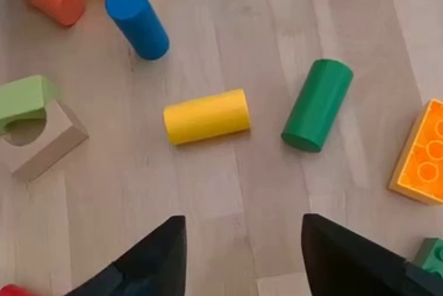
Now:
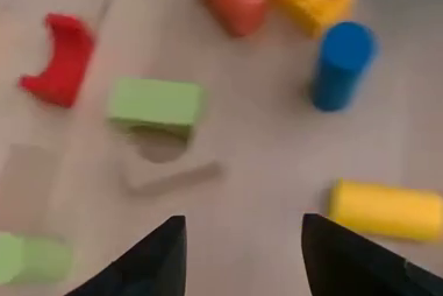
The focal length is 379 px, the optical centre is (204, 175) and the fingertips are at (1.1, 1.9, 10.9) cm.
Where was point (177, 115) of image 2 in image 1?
[30, 103]
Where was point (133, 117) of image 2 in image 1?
out of view
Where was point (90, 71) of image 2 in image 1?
out of view
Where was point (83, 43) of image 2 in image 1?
out of view
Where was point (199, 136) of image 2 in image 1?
[50, 112]
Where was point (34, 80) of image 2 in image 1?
out of view
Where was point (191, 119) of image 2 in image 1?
[42, 102]
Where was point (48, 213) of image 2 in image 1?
out of view
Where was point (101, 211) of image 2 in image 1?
[3, 202]
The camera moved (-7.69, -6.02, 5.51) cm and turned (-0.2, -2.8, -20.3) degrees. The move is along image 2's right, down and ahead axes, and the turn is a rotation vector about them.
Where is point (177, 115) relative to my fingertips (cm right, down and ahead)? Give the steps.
In image 1: (30, 103)
Lens distortion: small
Without the rotation = (30, 103) rotated by (0.2, 2.8, 20.3) degrees = (86, 51)
Parallax in x = 86 - 177 = -91 px
Pixels from centre = 86 - 204 = -118 px
Depth = (focal length * move right - pixels from centre * move ahead) / parallax = (379 * (-7.69) - (-118) * 5.51) / (-91) = (-2914.51 - (-650.18)) / (-91) = -2264.33 / (-91) = 24.9 cm
Right of the camera = (x - centre x) * depth / focal length = (177 - 204) * 24.9 / 379 = -1.8 cm
Down from the camera = (y - centre y) * depth / focal length = (115 - 175) * 24.9 / 379 = -3.9 cm
Offset = (right, down, depth) - fingertips = (-1.8, -3.9, 24.9) - (1.1, 1.9, 10.9) = (-2.9, -5.8, 14.0) cm
Between the fingers? no
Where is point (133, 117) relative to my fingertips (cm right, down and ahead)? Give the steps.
In image 1: out of view, so can't triangulate
Depth by eye ~ 25.0 cm
Right of the camera = (x - centre x) * depth / focal length = (133 - 204) * 25.0 / 379 = -4.7 cm
Down from the camera = (y - centre y) * depth / focal length = (117 - 175) * 25.0 / 379 = -3.8 cm
Offset = (right, down, depth) - fingertips = (-4.7, -3.8, 25.0) - (1.1, 1.9, 10.9) = (-5.8, -5.7, 14.1) cm
Between the fingers? no
